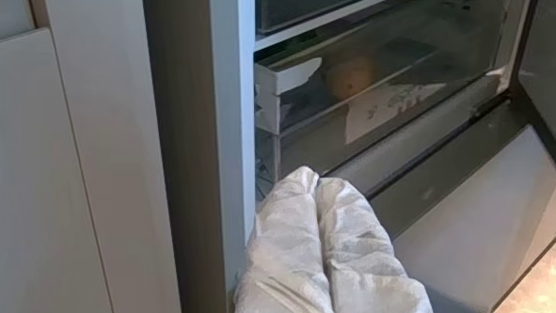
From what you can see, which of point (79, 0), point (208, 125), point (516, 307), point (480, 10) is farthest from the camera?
point (516, 307)

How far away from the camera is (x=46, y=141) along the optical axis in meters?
0.40

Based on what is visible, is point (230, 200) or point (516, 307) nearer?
point (230, 200)

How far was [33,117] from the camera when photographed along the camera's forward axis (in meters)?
0.39

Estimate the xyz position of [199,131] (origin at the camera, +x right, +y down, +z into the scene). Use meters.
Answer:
(-0.063, -0.019, 0.497)

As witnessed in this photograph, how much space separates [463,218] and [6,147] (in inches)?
23.48

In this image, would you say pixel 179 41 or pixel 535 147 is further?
pixel 535 147

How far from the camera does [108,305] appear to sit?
494mm

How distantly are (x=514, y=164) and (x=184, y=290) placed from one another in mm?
518

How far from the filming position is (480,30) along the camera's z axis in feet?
2.74

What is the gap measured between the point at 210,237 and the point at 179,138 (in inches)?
3.86

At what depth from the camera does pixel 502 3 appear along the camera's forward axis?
85.4 centimetres

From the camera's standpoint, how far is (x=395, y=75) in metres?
0.72

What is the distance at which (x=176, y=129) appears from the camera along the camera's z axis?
19.94 inches

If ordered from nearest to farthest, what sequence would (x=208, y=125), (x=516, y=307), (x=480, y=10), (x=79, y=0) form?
1. (x=79, y=0)
2. (x=208, y=125)
3. (x=480, y=10)
4. (x=516, y=307)

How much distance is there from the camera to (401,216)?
69.0cm

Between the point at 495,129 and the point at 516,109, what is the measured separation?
73 mm

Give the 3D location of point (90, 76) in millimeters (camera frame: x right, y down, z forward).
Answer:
(-122, -51, 405)

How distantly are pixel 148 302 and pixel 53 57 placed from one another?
240 mm

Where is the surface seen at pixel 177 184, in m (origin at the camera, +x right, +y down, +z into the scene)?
(-0.088, 0.025, 0.537)

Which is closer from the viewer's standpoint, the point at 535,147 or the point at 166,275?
the point at 166,275

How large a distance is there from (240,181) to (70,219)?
0.15 metres

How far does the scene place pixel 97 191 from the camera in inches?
17.46
